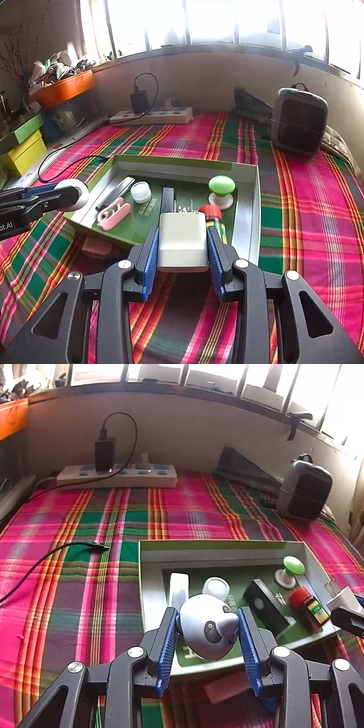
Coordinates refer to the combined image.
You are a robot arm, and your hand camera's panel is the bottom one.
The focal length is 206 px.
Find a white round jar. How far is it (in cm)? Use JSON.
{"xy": [215, 587], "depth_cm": 21.7}
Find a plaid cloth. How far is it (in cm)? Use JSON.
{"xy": [71, 536], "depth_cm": 24.5}
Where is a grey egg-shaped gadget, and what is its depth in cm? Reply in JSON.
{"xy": [207, 626], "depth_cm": 10.5}
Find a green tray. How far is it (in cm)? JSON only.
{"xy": [153, 587], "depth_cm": 22.1}
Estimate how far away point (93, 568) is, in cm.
22.0
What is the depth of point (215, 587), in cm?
21.6
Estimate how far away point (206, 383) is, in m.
0.363
